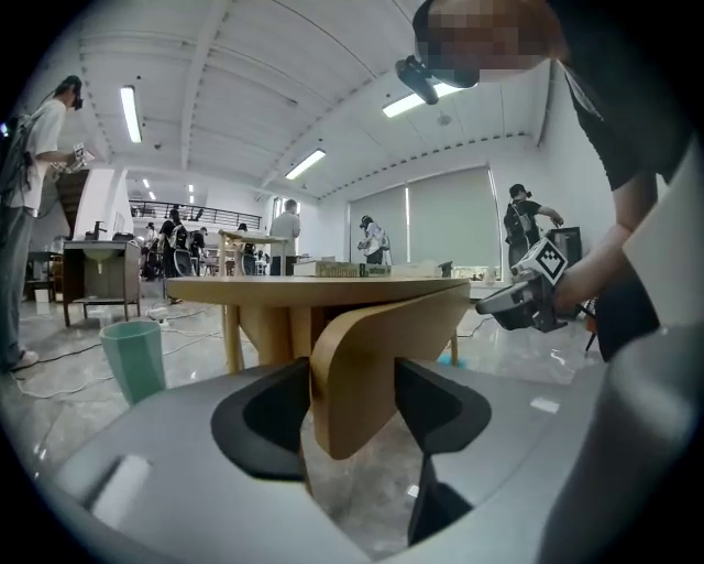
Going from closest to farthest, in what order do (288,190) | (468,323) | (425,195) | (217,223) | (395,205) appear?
(468,323)
(425,195)
(395,205)
(288,190)
(217,223)

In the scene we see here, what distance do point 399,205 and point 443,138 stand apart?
1.685 m

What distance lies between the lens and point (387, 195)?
3.790 meters

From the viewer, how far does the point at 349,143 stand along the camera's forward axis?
8.565 feet

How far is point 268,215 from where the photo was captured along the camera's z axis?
629.1 cm

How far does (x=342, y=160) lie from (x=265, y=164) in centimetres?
173.0

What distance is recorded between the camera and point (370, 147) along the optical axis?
269.9 cm

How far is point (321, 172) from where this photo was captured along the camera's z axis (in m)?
3.590

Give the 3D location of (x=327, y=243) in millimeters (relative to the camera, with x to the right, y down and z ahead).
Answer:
(-708, -1070, 4941)

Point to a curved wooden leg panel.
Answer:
[363, 364]

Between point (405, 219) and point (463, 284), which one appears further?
point (405, 219)

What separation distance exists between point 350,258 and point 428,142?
328.8cm

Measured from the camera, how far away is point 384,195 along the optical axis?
12.637 ft

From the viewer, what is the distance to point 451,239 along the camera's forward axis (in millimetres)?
2858

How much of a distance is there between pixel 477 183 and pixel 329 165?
10.219 feet

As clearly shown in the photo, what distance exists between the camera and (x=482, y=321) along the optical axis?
4.848ft

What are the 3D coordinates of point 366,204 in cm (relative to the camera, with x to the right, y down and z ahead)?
(43.7, -201.2, 421.7)
